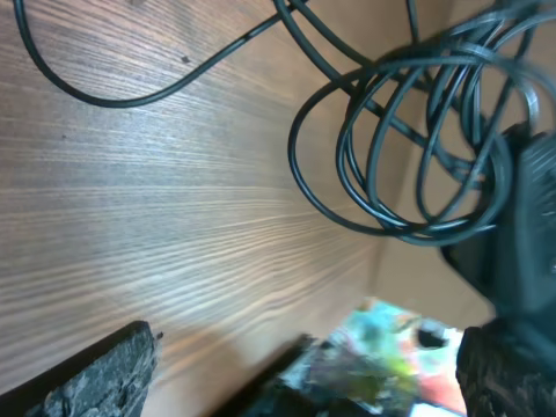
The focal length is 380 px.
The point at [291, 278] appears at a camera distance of 19.9 in.
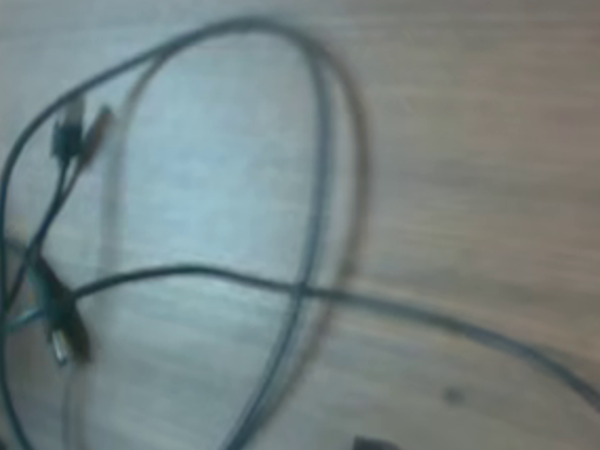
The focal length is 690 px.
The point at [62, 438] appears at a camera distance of 11.3 in.
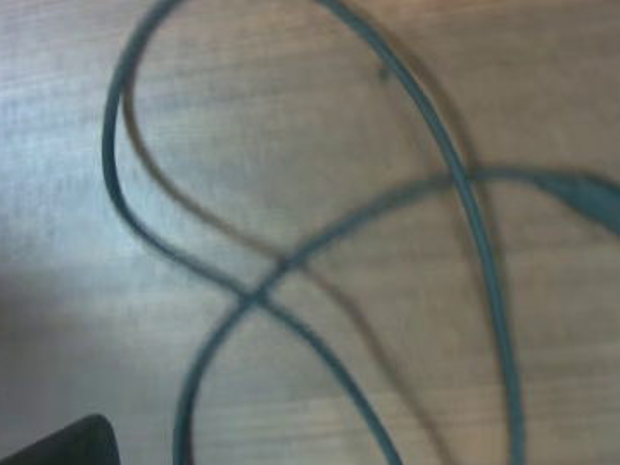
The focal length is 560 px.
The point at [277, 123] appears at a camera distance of 8.1 in.
